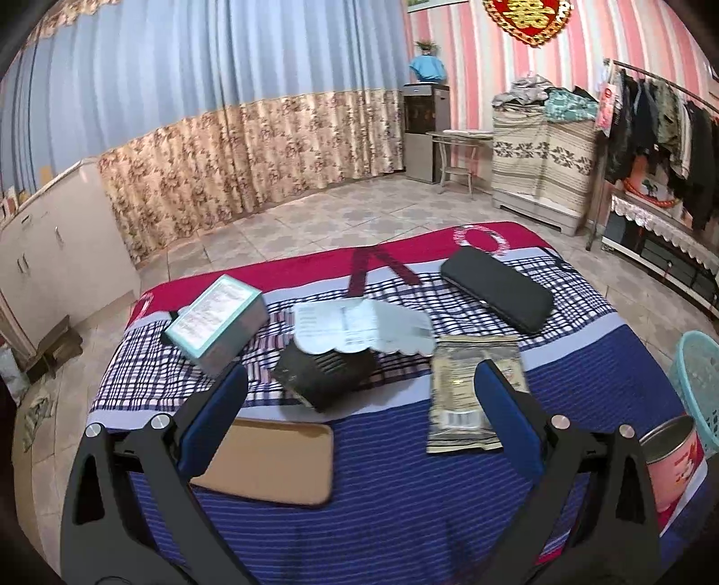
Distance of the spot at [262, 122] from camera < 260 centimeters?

yep

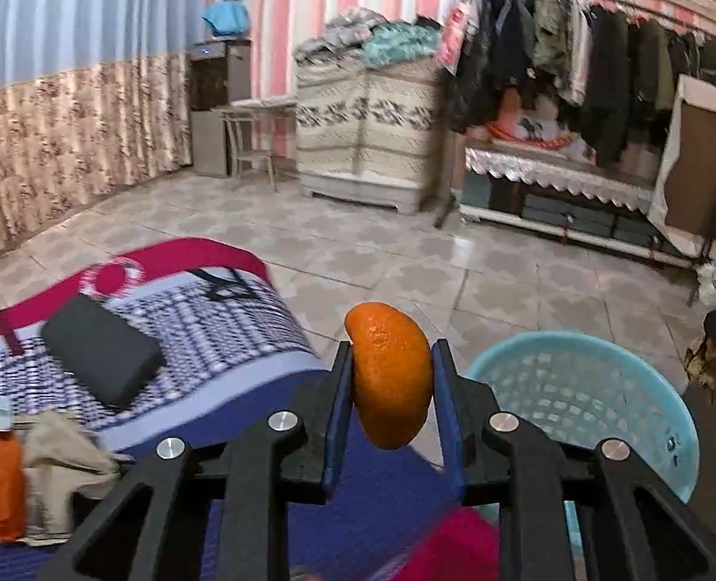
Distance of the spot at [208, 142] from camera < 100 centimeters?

nope

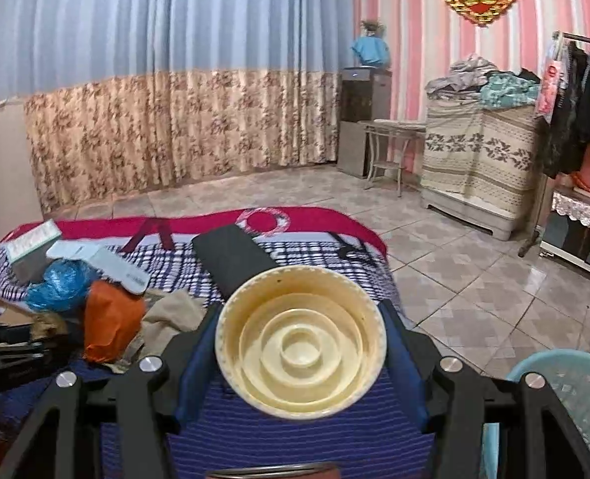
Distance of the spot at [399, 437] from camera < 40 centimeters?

yep

